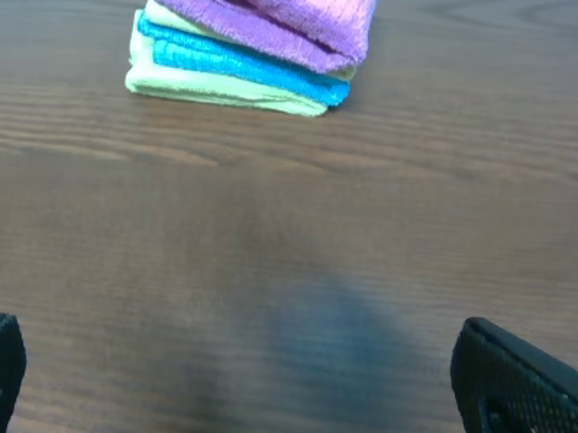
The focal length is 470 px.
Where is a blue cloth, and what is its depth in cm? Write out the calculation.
Position in the image: (190, 51)
Edges: (156, 41), (342, 100)
Size in pixels = √((342 − 156)² + (100 − 41)²) = 195 px
Real size ≈ 14.2 cm
Distance = focal length × real size / size in pixels = 470 × 14.2 / 195 = 34.2 cm
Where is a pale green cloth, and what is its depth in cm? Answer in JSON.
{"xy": [158, 80], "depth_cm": 34.8}
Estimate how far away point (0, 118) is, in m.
0.358
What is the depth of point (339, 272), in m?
0.263
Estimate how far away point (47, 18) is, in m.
0.471
